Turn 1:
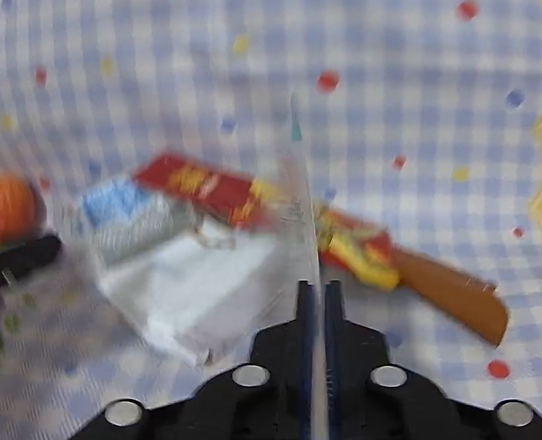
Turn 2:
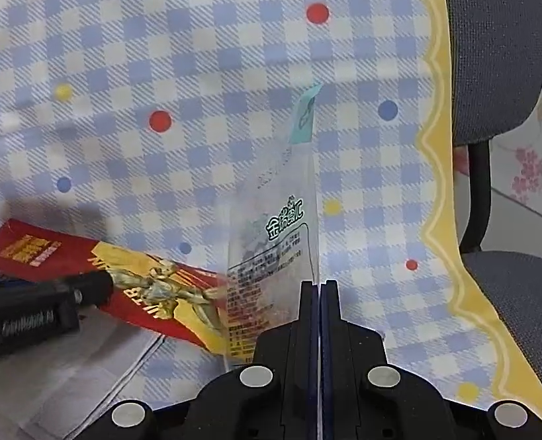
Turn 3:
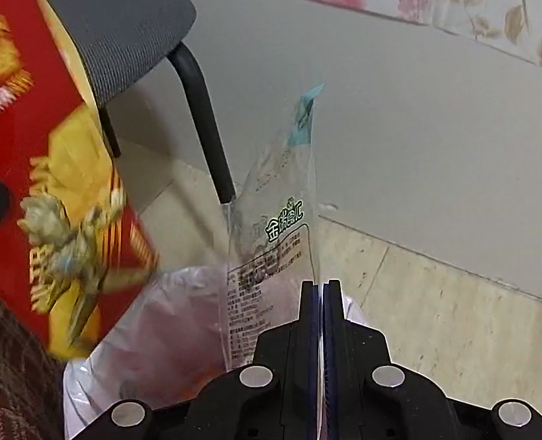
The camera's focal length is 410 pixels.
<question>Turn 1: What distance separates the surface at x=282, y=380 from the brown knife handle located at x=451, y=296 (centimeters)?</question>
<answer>20.4 centimetres.</answer>
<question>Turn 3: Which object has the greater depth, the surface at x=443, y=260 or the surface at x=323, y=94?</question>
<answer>The surface at x=443, y=260.</answer>
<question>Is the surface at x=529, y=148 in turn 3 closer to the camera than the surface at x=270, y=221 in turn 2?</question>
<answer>No.</answer>
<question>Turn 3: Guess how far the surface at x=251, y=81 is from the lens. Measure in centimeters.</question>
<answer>63.0 centimetres.</answer>
